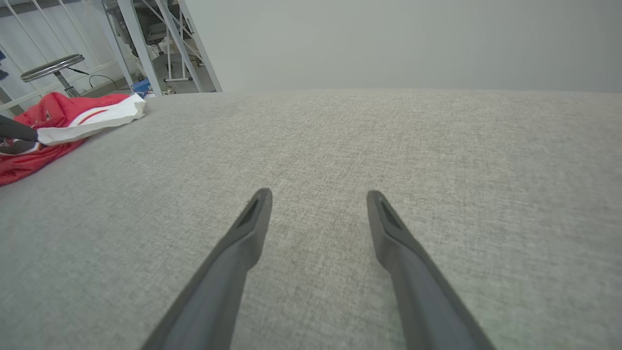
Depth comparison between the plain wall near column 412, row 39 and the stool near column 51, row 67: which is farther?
the stool

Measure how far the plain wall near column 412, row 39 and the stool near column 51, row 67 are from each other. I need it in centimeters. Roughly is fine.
about 182 cm

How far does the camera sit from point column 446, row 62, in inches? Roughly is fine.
about 16 in

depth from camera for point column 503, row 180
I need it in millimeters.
about 116 mm

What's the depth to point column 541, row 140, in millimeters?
about 135 mm

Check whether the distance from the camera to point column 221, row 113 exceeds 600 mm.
no

